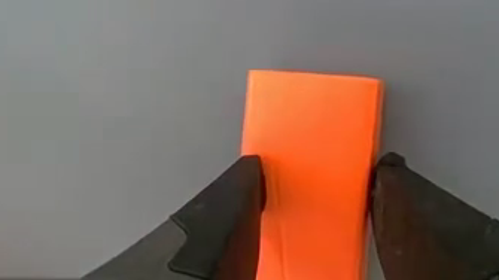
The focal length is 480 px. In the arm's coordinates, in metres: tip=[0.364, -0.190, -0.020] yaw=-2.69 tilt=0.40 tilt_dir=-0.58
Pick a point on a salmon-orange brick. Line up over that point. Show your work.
Salmon-orange brick: at (309, 201)
Where the gripper would land: (317, 186)
Offset right in the picture ≈ -0.001 m
Offset up in the picture ≈ -0.003 m
Picture right, in the arm's axes = (cos(yaw), sin(yaw)) = (cos(-2.69), sin(-2.69)) = (-0.900, -0.436)
Picture up, in the arm's axes = (-sin(yaw), cos(yaw)) = (0.436, -0.900)
Move = offset right × picture right + offset up × picture up = -0.001 × (-0.900, -0.436) + (-0.003) × (0.436, -0.900) = (0.000, 0.003) m
Goal = tip + move = (0.364, -0.190) + (0.000, 0.003) = (0.364, -0.187) m
Distance to move = √(0.000² + 0.003²) = 0.003 m
Lined up to begin with (within 0.02 m)? 0.003 < 0.02, so yes
